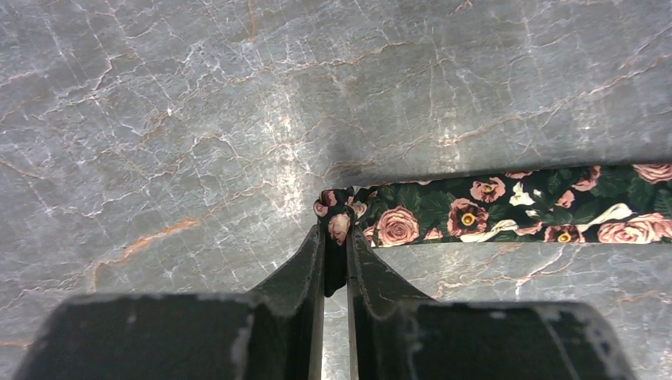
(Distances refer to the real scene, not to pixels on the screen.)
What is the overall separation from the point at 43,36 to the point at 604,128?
299 millimetres

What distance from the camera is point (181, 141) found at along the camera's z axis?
0.190m

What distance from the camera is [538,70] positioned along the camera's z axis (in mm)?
175

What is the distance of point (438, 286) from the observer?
8.29 inches

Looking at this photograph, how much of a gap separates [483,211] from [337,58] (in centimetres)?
11.2

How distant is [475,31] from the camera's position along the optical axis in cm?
17.1

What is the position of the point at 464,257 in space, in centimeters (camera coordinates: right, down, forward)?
(7.4, 4.0, 20.5)

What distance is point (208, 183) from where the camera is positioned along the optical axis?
0.643ft

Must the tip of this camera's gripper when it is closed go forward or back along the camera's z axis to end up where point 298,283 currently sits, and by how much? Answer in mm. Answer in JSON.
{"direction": "back", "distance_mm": 64}

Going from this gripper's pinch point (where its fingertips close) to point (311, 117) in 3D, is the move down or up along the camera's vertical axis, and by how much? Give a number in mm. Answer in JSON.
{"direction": "up", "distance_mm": 58}

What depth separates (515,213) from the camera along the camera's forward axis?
0.184 m

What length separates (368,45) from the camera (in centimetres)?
17.4

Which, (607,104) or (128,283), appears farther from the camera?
(128,283)

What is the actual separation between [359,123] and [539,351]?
163mm

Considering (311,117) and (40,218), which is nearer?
(311,117)

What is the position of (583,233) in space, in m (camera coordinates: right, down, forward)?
(0.133, 0.023, 0.186)

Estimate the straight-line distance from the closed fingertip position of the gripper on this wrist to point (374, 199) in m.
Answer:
0.039

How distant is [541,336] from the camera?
0.102ft

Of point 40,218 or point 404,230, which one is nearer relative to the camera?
point 404,230

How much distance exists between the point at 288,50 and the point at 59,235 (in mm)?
179

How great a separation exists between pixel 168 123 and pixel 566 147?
218 mm

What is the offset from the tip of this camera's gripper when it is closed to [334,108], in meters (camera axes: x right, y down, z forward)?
(-0.002, -0.062, 0.034)

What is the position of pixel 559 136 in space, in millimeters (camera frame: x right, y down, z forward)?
(118, -30, 184)

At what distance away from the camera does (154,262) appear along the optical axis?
211mm

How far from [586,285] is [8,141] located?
0.349 m
